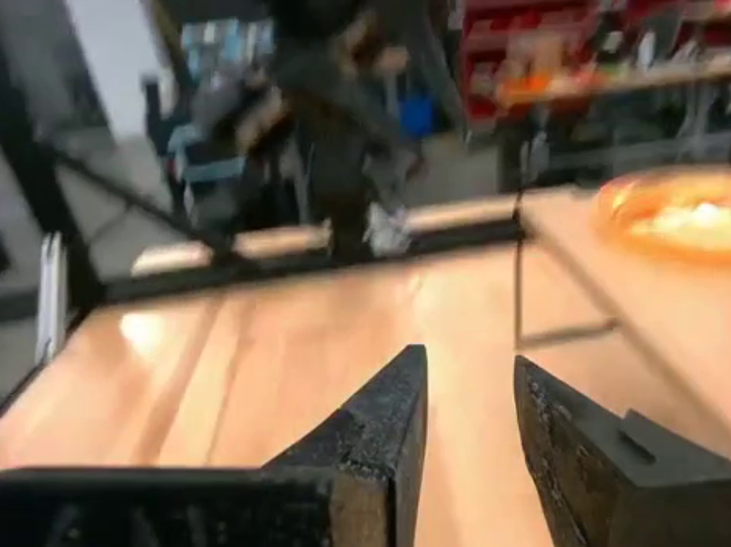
Question: Compute the distance along the gripper's forward axis from the finger tips to the orange plate at [706, 212]. Answer in m. Round it. Answer in JSON.
Answer: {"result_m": 0.27}

Question: My fingers vs the orange plate at [706, 212]: how far apart, left to right, in m? Round it. Answer in JSON. Positive means right.
Answer: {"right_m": 0.20}

